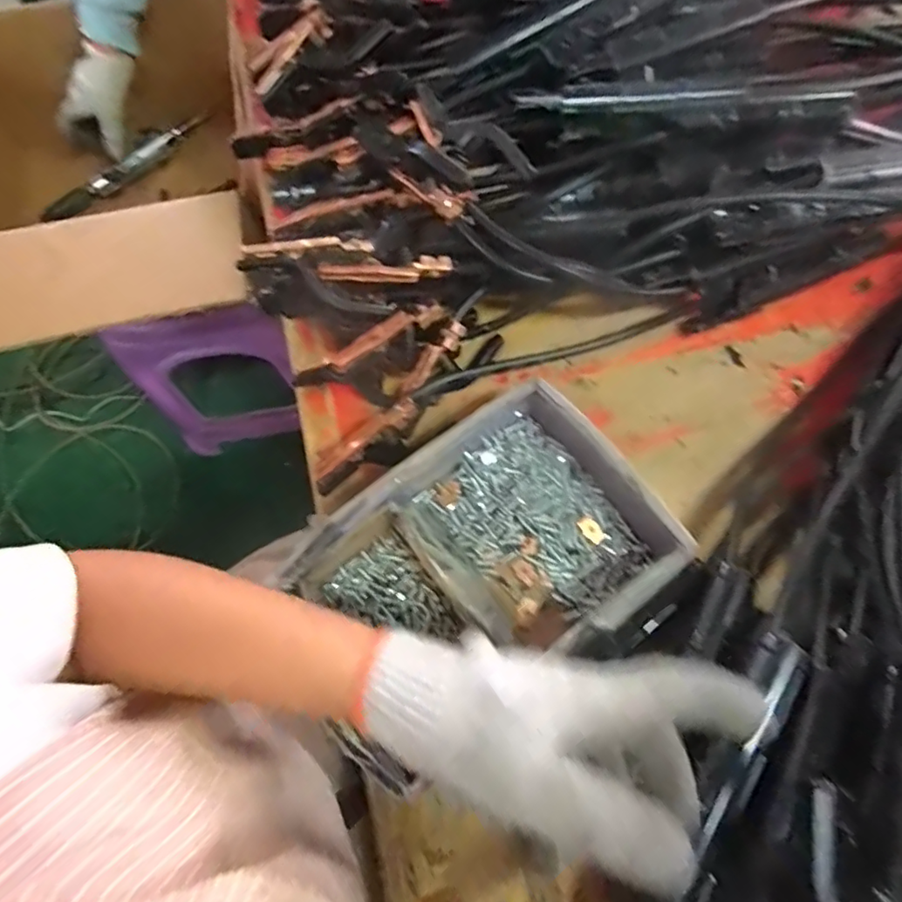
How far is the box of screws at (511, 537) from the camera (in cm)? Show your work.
Edges: (344, 614), (563, 395)
True span across the line of sight ≈ 22.2 cm
Span in the image = √((563 − 344)² + (614 − 395)²) = 310 px
Focal length ≈ 560 px
Distance = focal length × true span ÷ span in the image = 560 × 22.2 ÷ 310 = 40.1 cm
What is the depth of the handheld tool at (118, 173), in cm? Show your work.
Edges: (56, 221), (202, 115)
True span across the line of sight ≈ 27.7 cm
Span in the image = √((202 − 56)² + (221 − 115)²) = 180 px
Distance = focal length × true span ÷ span in the image = 560 × 27.7 ÷ 180 = 86.2 cm
